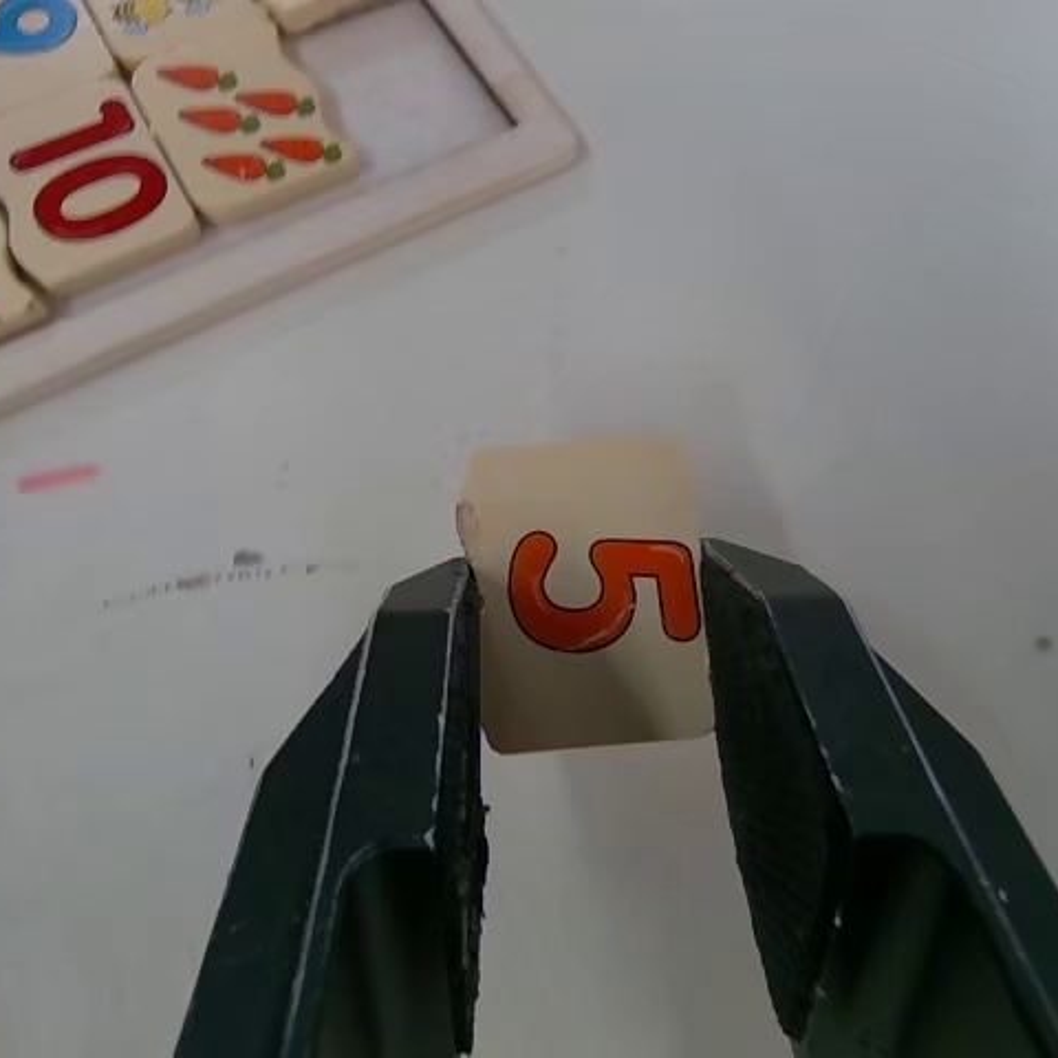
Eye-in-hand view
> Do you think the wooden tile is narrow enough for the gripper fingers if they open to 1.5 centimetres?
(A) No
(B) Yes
A
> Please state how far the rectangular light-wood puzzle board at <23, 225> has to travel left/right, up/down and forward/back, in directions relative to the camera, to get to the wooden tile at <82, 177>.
Right: 0.8 centimetres, up: 0.9 centimetres, forward: 0.3 centimetres
